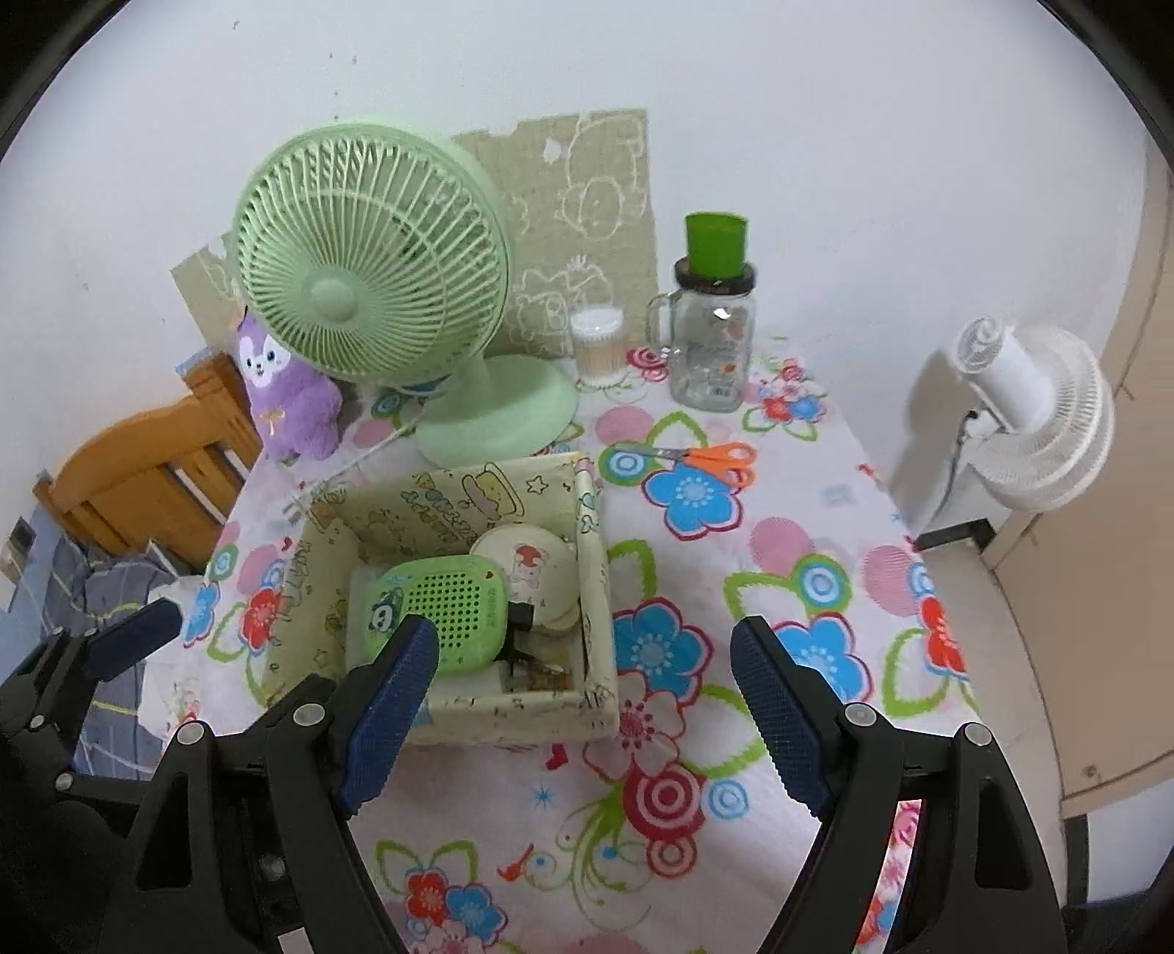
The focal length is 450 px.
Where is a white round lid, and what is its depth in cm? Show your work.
Location: (540, 568)
Edge pixels: (496, 528), (573, 606)
Apparent size = sqrt((573 - 496)**2 + (606 - 528)**2) = 110 px
Physical size ~ 7.2 cm
Depth = focal length * physical size / apparent size = 450 * 7.2 / 110 = 29.5 cm
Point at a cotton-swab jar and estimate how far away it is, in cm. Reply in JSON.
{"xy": [596, 329], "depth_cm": 42.2}
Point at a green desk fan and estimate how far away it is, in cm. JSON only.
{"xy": [373, 246], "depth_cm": 20.8}
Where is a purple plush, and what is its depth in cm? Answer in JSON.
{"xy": [295, 402], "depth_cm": 41.8}
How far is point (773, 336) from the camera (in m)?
0.508
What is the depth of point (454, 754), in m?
0.254
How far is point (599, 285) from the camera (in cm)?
46.4
